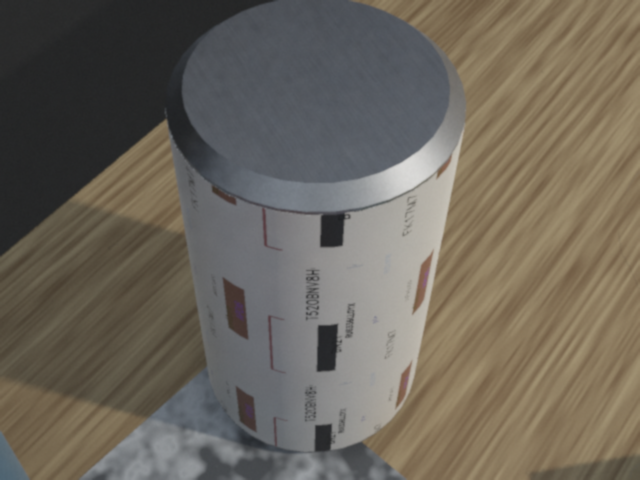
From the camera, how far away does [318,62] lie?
20.2 centimetres

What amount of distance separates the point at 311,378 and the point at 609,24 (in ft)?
0.807

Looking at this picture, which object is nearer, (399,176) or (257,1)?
(399,176)

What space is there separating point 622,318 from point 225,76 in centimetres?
17.5

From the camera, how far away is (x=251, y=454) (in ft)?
0.904

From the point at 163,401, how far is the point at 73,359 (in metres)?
0.034

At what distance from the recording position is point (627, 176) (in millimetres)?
346

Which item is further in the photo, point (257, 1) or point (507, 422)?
point (257, 1)

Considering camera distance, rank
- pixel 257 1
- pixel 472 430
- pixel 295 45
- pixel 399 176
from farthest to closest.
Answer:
pixel 257 1 > pixel 472 430 > pixel 295 45 > pixel 399 176

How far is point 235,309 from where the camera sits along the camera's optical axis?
8.66 inches

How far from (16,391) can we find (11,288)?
4.0 cm

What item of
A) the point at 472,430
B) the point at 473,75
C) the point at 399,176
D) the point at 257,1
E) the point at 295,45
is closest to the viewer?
the point at 399,176

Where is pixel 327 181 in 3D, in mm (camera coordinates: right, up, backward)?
(1, 12, -181)

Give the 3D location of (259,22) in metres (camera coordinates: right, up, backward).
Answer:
(-0.014, 0.050, -0.209)

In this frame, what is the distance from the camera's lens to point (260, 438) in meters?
0.272

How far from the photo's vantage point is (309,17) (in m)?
0.211

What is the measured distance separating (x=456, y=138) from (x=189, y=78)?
0.059 metres

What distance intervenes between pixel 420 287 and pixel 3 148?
1.637 ft

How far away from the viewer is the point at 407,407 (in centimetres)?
28.6

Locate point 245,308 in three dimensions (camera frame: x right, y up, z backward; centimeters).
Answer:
(-1.8, -1.6, -21.7)

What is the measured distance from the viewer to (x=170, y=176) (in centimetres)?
34.2

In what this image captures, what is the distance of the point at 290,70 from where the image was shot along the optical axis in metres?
0.200

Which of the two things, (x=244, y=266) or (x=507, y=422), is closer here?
(x=244, y=266)
